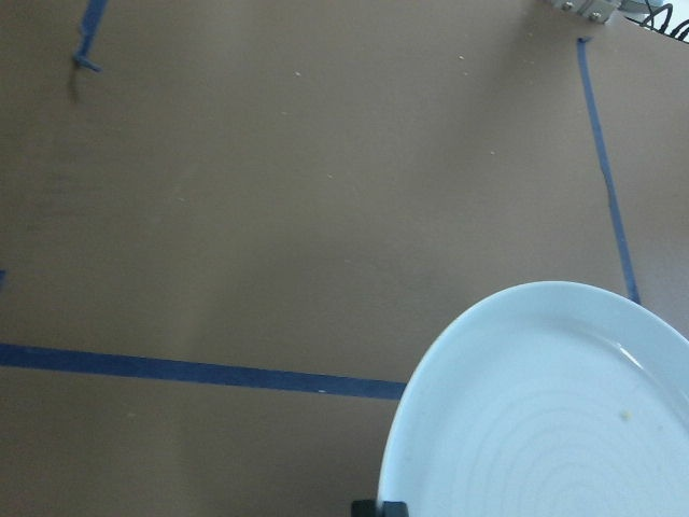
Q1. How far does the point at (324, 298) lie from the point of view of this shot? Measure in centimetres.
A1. 28.8 centimetres

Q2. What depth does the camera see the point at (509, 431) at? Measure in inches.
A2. 8.3 inches

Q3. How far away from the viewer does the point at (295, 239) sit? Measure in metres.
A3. 0.297 metres

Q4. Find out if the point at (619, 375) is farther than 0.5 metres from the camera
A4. no

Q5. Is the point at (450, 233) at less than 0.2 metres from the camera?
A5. no

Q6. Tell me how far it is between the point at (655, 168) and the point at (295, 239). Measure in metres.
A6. 0.338 metres

